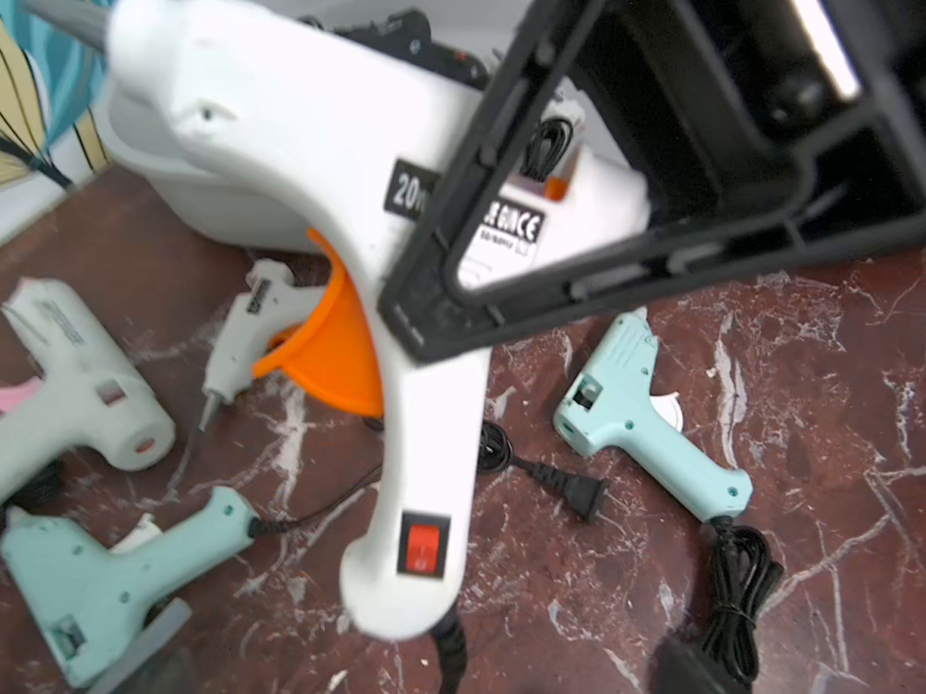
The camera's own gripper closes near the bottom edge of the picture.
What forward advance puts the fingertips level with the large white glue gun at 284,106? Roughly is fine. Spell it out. forty millimetres
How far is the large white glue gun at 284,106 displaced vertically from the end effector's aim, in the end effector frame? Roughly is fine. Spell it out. up eighty-eight millimetres
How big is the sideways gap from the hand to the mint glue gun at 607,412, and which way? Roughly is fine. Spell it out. right one hundred thirteen millimetres
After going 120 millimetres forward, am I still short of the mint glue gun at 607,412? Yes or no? yes
